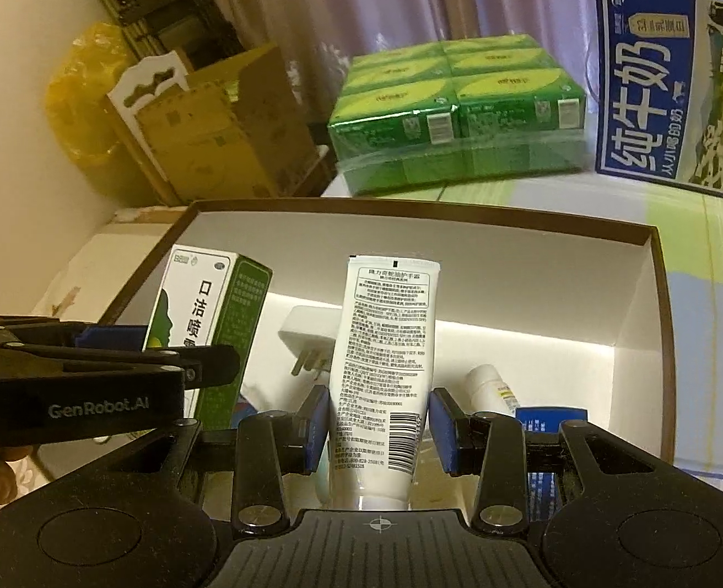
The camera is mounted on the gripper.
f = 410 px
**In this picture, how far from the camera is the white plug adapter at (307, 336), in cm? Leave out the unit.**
28.8

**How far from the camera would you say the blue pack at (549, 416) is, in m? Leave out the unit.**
0.185

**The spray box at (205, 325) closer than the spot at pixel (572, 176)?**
Yes

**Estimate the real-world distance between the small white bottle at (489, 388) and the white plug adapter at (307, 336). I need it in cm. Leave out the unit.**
12.9

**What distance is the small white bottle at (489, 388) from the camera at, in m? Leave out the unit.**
0.248

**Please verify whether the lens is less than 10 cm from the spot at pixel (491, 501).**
Yes

